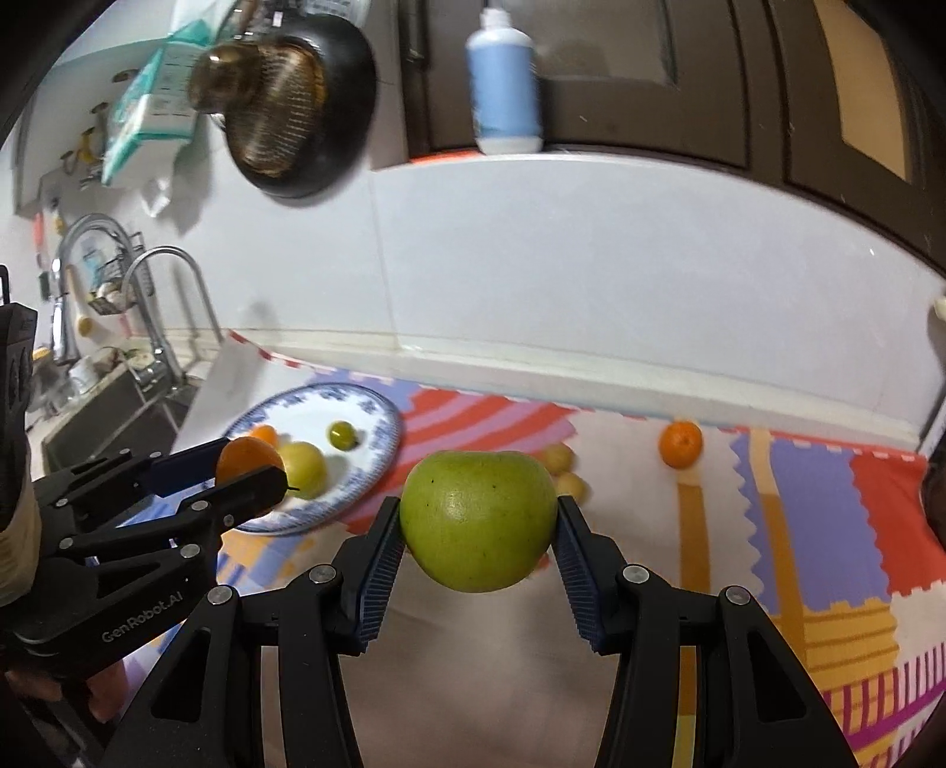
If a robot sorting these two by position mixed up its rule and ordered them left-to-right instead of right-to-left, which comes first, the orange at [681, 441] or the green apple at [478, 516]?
The green apple
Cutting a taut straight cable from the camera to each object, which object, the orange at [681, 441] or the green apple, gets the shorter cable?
The green apple
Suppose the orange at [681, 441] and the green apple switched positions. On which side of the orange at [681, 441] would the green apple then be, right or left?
Right
